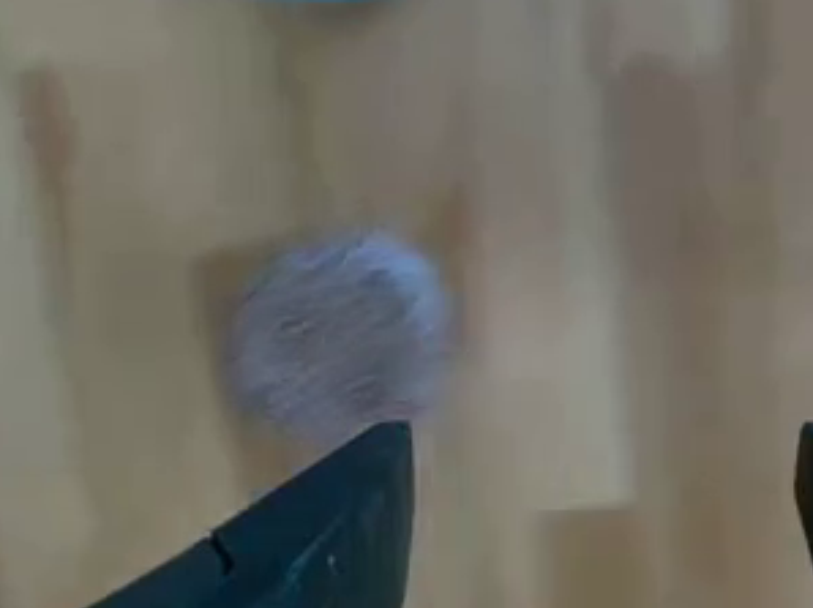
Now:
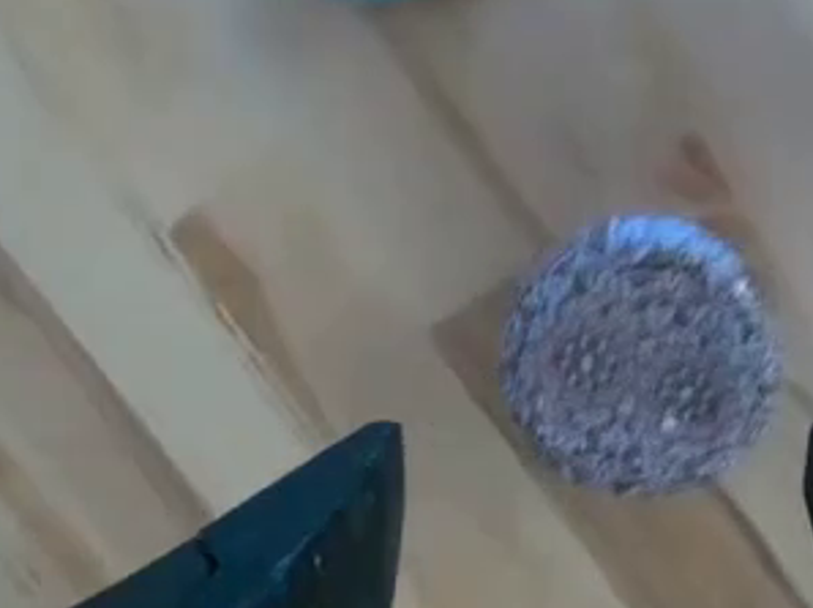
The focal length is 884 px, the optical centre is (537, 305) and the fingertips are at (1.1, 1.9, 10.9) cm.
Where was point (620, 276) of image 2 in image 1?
[354, 272]
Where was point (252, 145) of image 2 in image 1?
[122, 47]
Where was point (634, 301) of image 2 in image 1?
[355, 294]
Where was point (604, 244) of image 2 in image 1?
[357, 245]
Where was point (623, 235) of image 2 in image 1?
[373, 245]
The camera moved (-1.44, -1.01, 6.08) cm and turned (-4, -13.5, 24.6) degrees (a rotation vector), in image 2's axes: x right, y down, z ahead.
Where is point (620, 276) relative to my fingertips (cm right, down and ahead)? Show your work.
Same point in image 1: (354, 272)
Lens distortion: small
Corrected for the turn = (354, 272) rotated by (4, 13.5, -24.6) degrees = (548, 247)
Shift in x = 548 - 620 = -72 px
Pixels from centre = 548 - 537 = 11 px
Depth = (focal length * move right - pixels from centre * move ahead) / shift = (884 * (-1.44) - 11 * 6.08) / (-72) = (-1272.96 - 66.88) / (-72) = -1339.84 / (-72) = 18.6 cm
Right of the camera = (x - centre x) * depth / focal length = (620 - 537) * 18.6 / 884 = 1.7 cm
Down from the camera = (y - centre y) * depth / focal length = (276 - 305) * 18.6 / 884 = -0.6 cm
Offset = (right, down, depth) - fingertips = (1.7, -0.6, 18.6) - (1.1, 1.9, 10.9) = (0.6, -2.5, 7.7) cm
Between the fingers? no
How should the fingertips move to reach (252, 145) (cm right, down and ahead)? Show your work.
Same point in image 1: (122, 47)
Lens distortion: small, but there's too little parallax to triangulate reliably
Estimated depth: about 23.2 cm
Right of the camera = (x - centre x) * depth / focal length = (252 - 537) * 23.2 / 884 = -7.5 cm
Down from the camera = (y - centre y) * depth / focal length = (145 - 305) * 23.2 / 884 = -4.2 cm
Offset = (right, down, depth) - fingertips = (-7.5, -4.2, 23.2) - (1.1, 1.9, 10.9) = (-8.6, -6.1, 12.3) cm
Between the fingers? no
